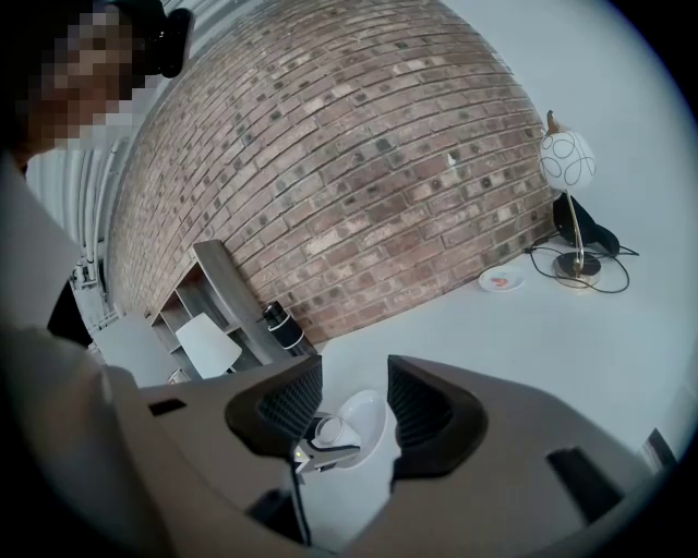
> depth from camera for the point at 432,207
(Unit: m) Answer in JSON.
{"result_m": 0.45}
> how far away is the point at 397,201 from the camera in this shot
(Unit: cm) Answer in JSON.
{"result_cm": 46}
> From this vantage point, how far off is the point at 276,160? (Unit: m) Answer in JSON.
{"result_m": 0.44}
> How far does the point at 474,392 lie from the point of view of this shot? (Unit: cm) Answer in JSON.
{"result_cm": 5}
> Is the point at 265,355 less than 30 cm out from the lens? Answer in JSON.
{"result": false}
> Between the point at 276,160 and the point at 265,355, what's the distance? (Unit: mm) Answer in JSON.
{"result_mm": 683}
